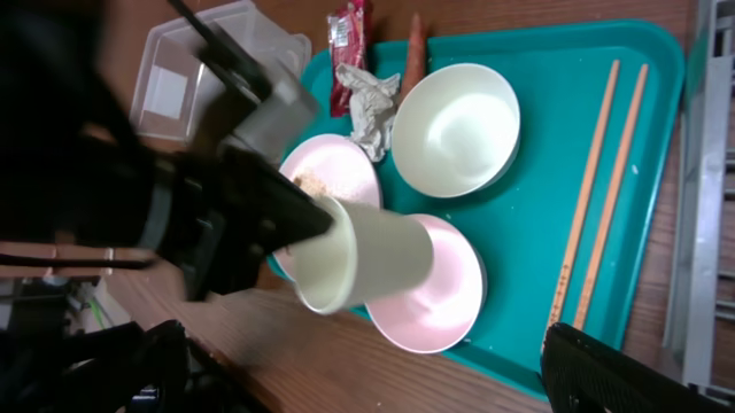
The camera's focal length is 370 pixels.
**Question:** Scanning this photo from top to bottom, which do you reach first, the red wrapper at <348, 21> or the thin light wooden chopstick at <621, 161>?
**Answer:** The red wrapper.

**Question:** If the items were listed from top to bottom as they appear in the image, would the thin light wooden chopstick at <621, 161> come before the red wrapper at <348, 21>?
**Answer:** No.

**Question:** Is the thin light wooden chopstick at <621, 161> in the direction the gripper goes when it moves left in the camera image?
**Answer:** No.

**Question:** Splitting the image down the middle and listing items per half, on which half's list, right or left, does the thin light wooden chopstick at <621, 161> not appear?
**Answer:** Left.

